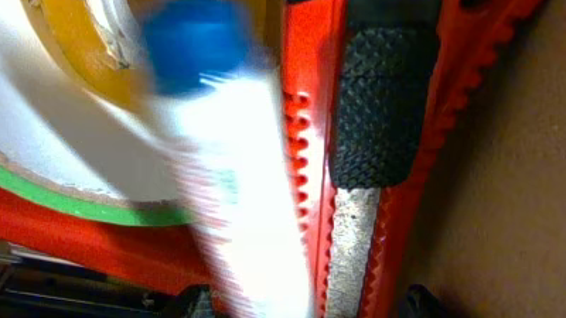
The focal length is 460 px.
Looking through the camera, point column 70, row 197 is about 4 inches away.
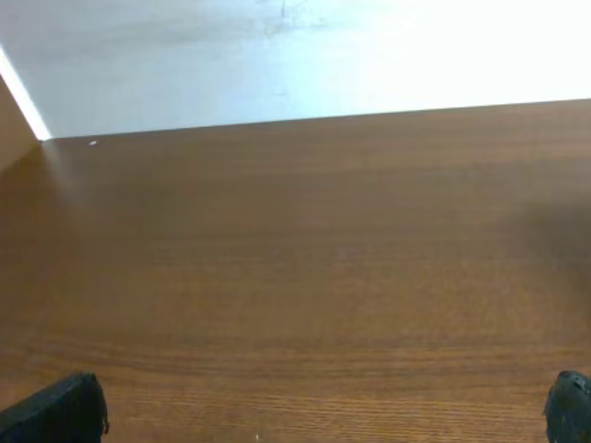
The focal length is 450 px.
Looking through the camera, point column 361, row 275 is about 14 inches away.
